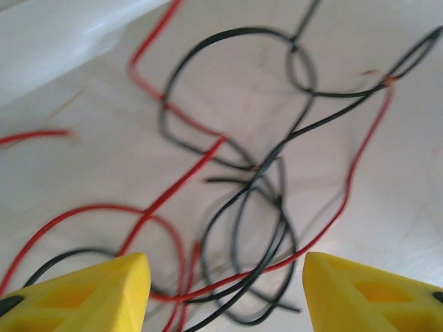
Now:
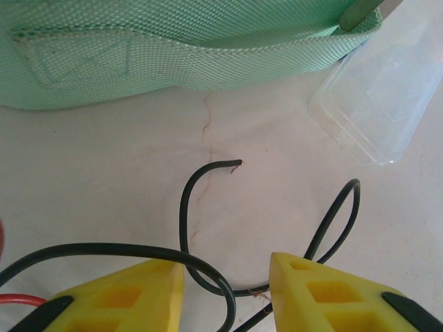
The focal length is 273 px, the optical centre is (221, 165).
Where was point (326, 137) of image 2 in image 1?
out of view
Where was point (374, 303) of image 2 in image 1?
on the gripper
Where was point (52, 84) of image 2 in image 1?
out of view
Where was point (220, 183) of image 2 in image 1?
[281, 13]
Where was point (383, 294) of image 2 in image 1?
on the gripper
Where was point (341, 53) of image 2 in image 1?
out of view
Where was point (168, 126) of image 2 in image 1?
out of view
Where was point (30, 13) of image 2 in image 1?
out of view
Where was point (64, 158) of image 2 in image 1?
out of view
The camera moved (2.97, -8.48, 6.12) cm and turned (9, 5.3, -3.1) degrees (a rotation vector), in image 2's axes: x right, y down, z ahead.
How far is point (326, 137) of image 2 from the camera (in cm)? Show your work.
Match in image 1: out of view, so can't triangulate
Depth: about 17.8 cm
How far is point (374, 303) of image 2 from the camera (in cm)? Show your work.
Match in image 1: it moves with the camera, so can't triangulate
Depth: about 6.0 cm
